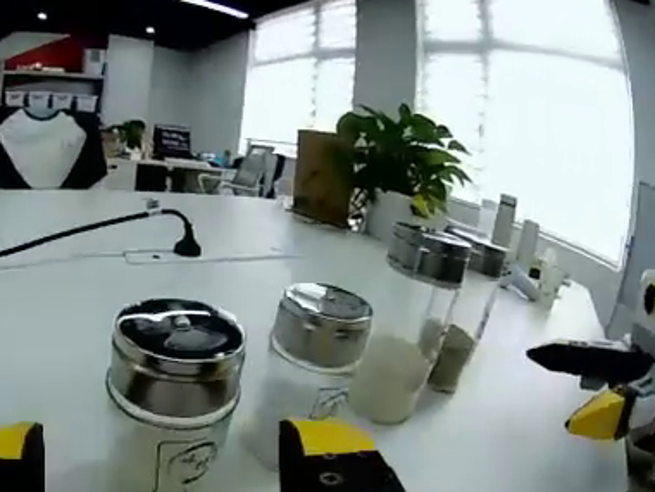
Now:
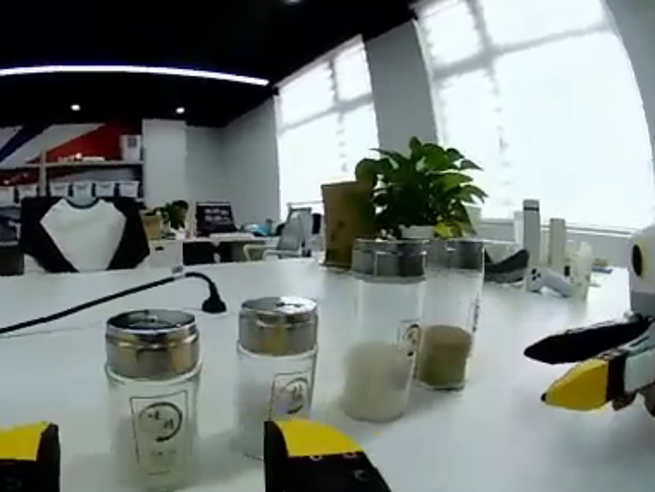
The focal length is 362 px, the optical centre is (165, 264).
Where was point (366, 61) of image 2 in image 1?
[355, 16]
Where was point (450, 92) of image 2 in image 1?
[437, 67]
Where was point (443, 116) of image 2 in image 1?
[425, 88]
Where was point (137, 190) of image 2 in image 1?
[94, 105]
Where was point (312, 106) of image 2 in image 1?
[289, 47]
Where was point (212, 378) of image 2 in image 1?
hidden
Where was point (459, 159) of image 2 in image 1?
[447, 138]
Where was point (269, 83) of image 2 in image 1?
[248, 17]
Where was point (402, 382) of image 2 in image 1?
[416, 384]
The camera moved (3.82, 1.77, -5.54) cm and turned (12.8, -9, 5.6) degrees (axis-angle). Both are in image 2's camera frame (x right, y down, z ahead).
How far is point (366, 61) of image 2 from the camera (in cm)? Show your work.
In image 1: (355, 16)
Lens distortion: too large to triangulate
Depth: about 251.5 cm
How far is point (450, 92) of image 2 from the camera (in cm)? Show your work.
In image 1: (437, 67)
Lens distortion: too large to triangulate
Depth: about 178.4 cm
